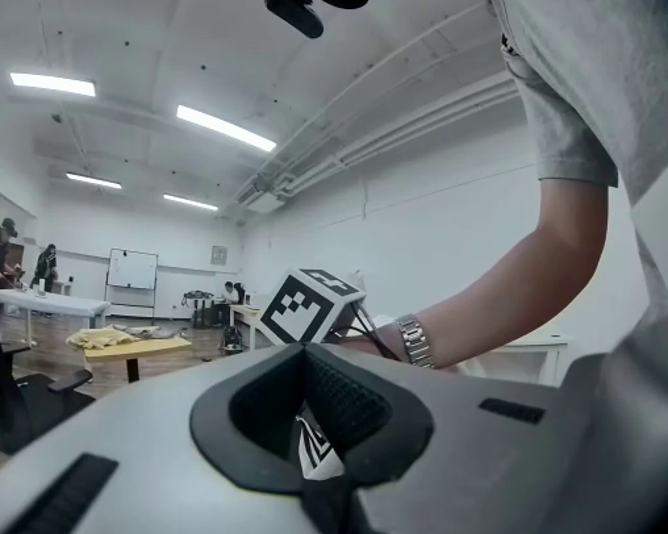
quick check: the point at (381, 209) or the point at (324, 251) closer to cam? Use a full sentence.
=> Comparing the point at (381, 209) with the point at (324, 251), the nearer to the camera is the point at (381, 209).
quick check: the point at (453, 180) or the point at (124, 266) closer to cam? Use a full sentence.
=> Comparing the point at (453, 180) with the point at (124, 266), the nearer to the camera is the point at (453, 180).
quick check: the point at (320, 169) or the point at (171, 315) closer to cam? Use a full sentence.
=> Comparing the point at (320, 169) with the point at (171, 315), the nearer to the camera is the point at (320, 169).
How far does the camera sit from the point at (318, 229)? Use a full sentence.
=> From the viewpoint of this photo, the point at (318, 229) is 3.25 metres away.
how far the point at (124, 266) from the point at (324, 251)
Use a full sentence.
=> The distance separating the point at (124, 266) and the point at (324, 251) is roughly 4.99 metres.
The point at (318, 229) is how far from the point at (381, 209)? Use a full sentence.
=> From the point at (381, 209) to the point at (318, 229) it is 1.16 metres.
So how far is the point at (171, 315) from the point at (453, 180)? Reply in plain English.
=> Straight-line distance, the point at (171, 315) to the point at (453, 180): 6.50 metres.
